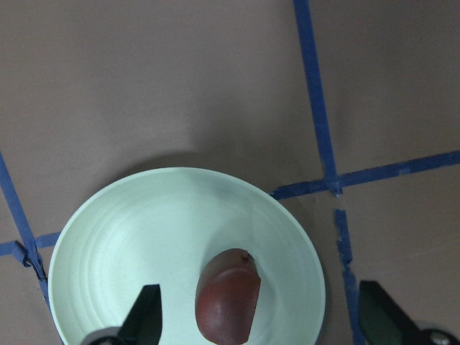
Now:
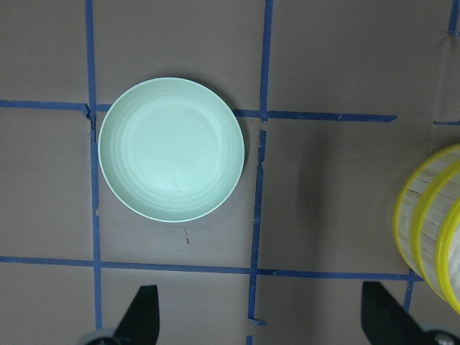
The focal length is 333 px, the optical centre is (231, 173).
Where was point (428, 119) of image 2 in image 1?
out of view
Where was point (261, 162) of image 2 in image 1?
[348, 265]
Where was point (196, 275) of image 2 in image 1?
out of view
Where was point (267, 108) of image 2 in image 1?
[338, 171]
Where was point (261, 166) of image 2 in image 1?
[351, 271]
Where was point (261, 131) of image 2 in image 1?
[337, 213]
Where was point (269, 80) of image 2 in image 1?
[330, 120]
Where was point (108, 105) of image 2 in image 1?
[56, 233]
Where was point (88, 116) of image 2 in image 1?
[26, 262]
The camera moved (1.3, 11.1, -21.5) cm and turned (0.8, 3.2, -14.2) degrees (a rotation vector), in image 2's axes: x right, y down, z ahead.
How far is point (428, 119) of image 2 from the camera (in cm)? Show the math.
Same point in image 1: out of view, so can't triangulate
Depth by eye: about 46.7 cm
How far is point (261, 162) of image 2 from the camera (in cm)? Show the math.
Same point in image 1: (348, 265)
Lens distortion: small
With the camera's turn undone = (348, 265) rotated by (-0.8, -3.2, 14.2) degrees = (302, 292)
Parallax in y = 292 - 162 = 130 px
Pixels from centre = 292 - 173 = 119 px
Depth = (focal length * move down - pixels from centre * move ahead) / parallax = (333 * 11.1 - 119 * (-21.5)) / 130 = (3696.3 - (-2558.5)) / 130 = 6254.8 / 130 = 48.1 cm
